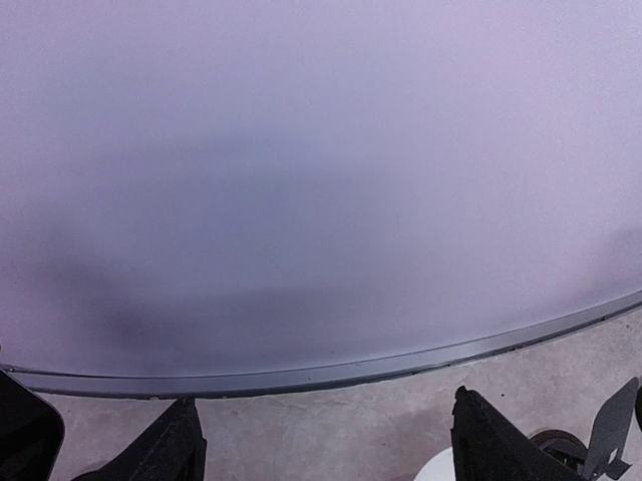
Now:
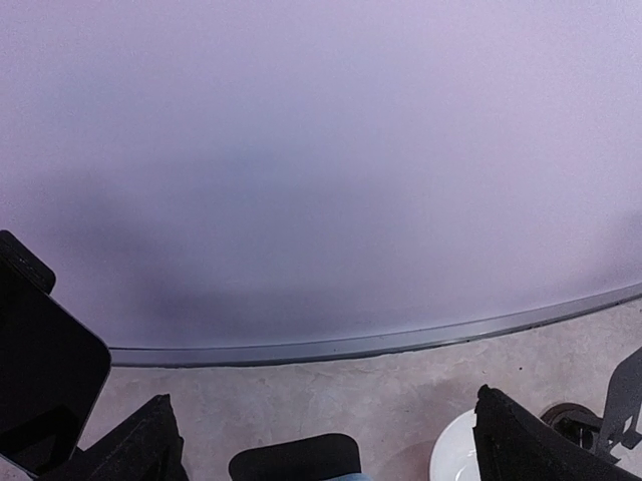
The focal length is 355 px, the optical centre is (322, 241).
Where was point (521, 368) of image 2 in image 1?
[503, 394]
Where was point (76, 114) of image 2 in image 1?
[25, 145]
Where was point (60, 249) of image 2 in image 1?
[22, 281]
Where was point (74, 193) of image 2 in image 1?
[30, 227]
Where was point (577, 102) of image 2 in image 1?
[569, 121]
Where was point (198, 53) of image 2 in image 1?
[147, 77]
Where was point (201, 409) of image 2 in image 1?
hidden
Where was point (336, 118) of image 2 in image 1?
[302, 146]
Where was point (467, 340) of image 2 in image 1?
[448, 364]
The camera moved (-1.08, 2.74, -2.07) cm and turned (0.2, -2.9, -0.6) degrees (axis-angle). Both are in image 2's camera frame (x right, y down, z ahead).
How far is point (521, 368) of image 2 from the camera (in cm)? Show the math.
Match in image 1: (503, 394)
Lens distortion: too large to triangulate
Estimated depth ≈ 33.1 cm
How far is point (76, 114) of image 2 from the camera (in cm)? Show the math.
Match in image 1: (25, 145)
Lens distortion: too large to triangulate
Estimated depth ≈ 20.8 cm
